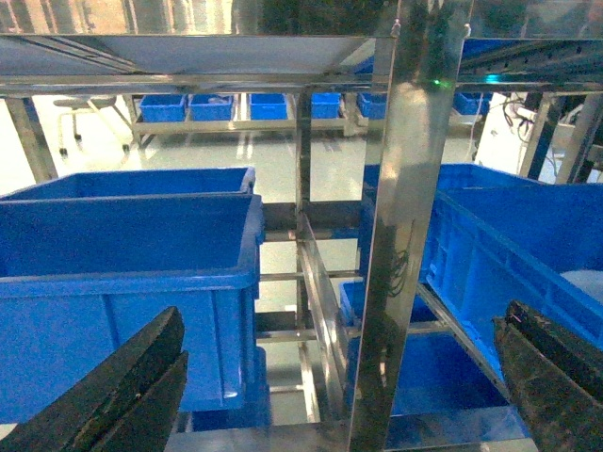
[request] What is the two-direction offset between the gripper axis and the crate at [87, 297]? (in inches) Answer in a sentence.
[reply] Move the gripper 8.5 inches to the left and 6.2 inches down.
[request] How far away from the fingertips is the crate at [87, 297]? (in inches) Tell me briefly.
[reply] Around 13.2 inches, I'd say.
